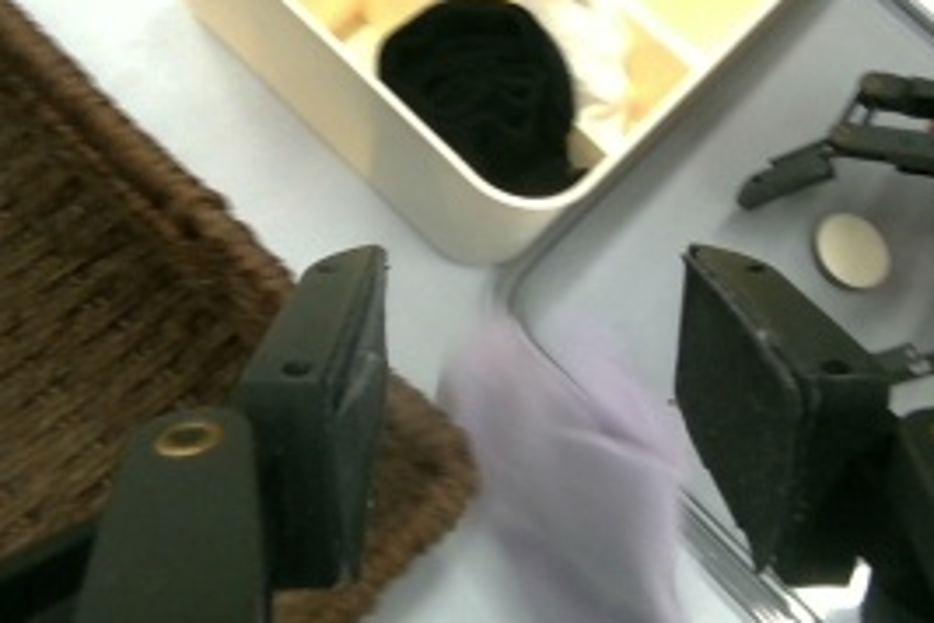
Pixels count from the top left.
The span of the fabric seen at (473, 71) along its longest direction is 7.2 centimeters.
